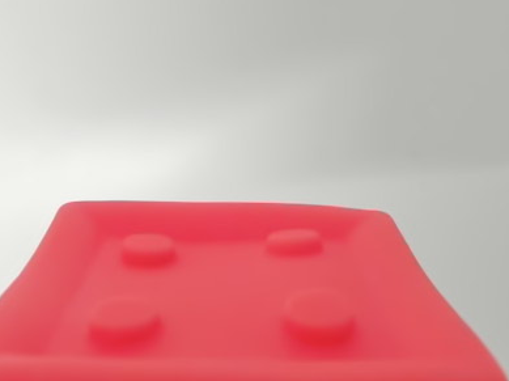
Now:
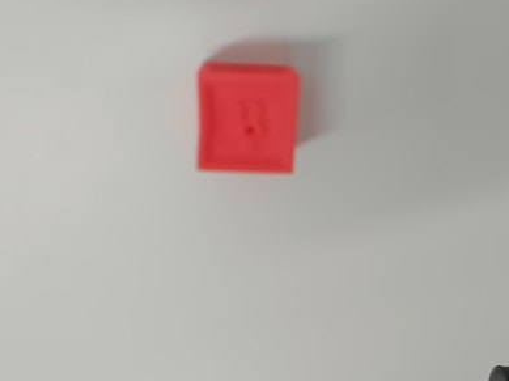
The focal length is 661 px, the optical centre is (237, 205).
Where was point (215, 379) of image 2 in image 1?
out of view
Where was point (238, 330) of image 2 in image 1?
out of view
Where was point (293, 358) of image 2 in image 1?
out of view
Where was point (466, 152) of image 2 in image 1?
out of view
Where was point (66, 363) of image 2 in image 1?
out of view
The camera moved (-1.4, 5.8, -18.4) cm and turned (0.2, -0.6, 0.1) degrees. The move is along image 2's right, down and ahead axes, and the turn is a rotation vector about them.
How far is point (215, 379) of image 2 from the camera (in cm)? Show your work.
In image 1: out of view, so can't triangulate
Estimated depth ≈ 45.7 cm
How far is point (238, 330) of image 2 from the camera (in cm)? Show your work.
In image 1: out of view, so can't triangulate
Estimated depth ≈ 44.6 cm
